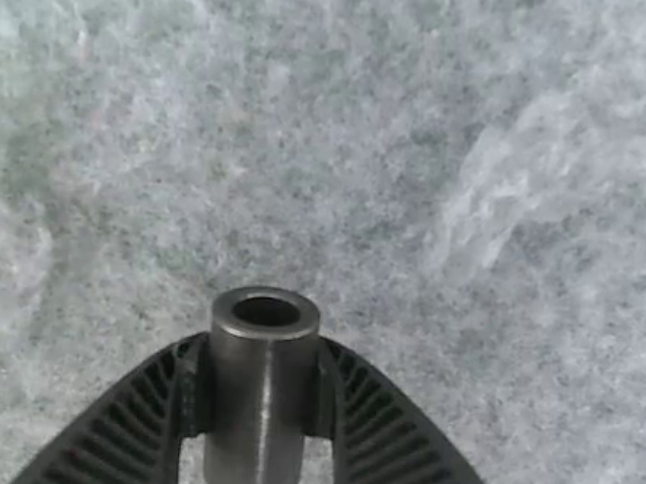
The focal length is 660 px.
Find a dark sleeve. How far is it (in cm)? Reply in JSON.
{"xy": [261, 410], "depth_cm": 11.2}
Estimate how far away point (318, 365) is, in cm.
11.8
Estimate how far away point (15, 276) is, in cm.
13.8
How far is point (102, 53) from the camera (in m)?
0.131
